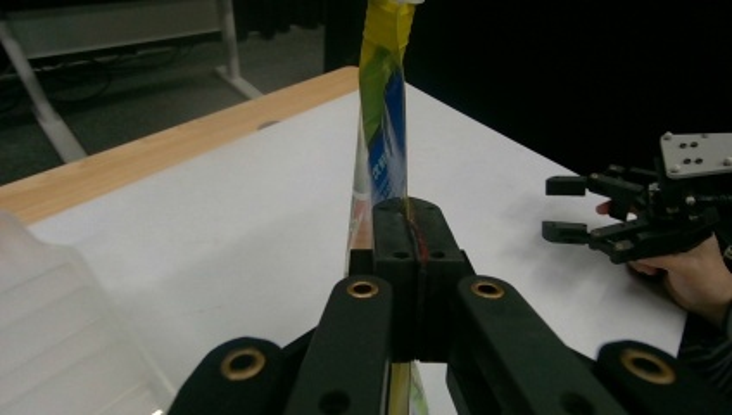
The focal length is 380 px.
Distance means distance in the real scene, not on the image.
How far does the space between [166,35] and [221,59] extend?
373 mm

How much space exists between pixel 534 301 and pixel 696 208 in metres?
0.15

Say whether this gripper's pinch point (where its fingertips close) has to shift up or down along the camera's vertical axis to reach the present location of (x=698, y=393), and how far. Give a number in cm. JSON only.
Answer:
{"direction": "down", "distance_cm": 1.8}

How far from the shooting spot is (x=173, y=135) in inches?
18.95

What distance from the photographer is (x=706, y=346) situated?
351 mm

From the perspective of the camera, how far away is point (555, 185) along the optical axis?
410 millimetres

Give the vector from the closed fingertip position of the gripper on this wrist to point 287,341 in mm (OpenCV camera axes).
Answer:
(-73, 99, 186)

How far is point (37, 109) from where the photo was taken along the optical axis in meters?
1.27

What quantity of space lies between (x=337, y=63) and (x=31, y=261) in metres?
1.29

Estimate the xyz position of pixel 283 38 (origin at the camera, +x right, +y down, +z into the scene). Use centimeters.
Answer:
(-48.5, -99.4, 220.0)

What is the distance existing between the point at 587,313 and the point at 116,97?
1824 millimetres

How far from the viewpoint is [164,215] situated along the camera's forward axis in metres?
0.37

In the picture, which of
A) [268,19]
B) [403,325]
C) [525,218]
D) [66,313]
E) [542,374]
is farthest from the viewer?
[268,19]

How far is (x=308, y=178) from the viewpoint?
0.43 metres

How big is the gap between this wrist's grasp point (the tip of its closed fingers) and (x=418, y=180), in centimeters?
35.2

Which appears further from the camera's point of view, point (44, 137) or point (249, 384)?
point (44, 137)

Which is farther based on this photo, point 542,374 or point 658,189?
point 658,189

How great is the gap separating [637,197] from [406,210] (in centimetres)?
34.5

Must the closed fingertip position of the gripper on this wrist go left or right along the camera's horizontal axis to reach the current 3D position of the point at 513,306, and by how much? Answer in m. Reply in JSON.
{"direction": "right", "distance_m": 0.017}

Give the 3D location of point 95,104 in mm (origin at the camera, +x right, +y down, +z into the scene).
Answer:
(-1095, -418, 1504)

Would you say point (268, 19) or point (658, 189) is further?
point (268, 19)

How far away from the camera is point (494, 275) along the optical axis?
374 millimetres

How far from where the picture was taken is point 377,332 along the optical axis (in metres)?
0.06

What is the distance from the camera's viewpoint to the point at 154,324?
29.2cm

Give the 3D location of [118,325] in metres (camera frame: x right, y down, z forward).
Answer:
(-0.181, 0.086, 0.272)

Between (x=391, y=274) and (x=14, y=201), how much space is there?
46.5 cm

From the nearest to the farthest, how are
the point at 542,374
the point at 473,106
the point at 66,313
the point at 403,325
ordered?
the point at 542,374, the point at 403,325, the point at 66,313, the point at 473,106
